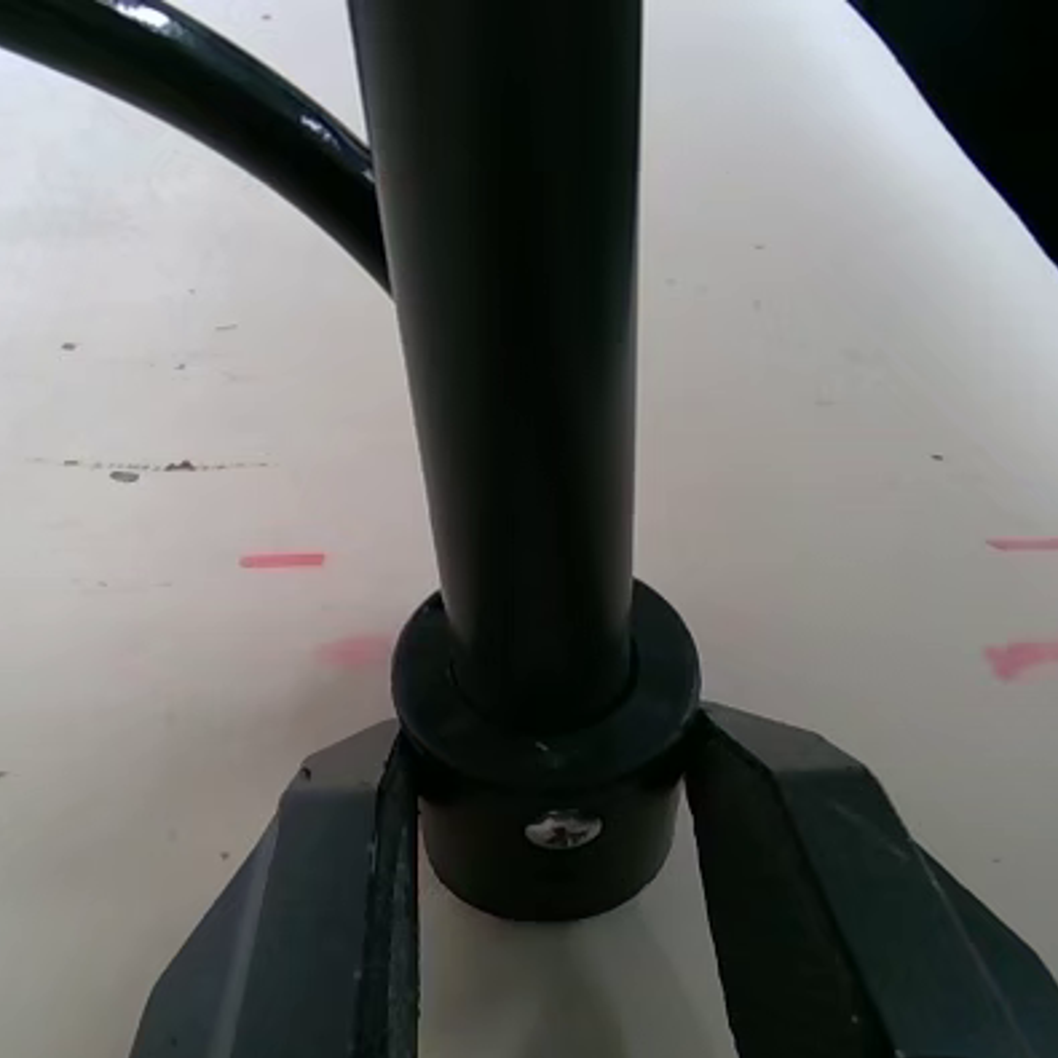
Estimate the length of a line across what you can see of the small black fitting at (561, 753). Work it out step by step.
Physical size ≈ 2.2 cm
Endpoints: (415, 763), (682, 745)
Size in pixels = √((682 - 415)² + (763 - 745)²) = 268 px
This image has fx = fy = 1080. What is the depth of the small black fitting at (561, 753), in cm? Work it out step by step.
Depth = focal length · physical size / size in pixels = 1080 · 2.2 / 268 = 8.9 cm
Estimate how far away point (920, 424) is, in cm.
15.9
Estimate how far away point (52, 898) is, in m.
0.105
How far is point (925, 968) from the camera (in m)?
0.063
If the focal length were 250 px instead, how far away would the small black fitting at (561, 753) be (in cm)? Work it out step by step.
Depth = focal length · physical size / size in pixels = 250 · 2.2 / 268 = 2.1 cm
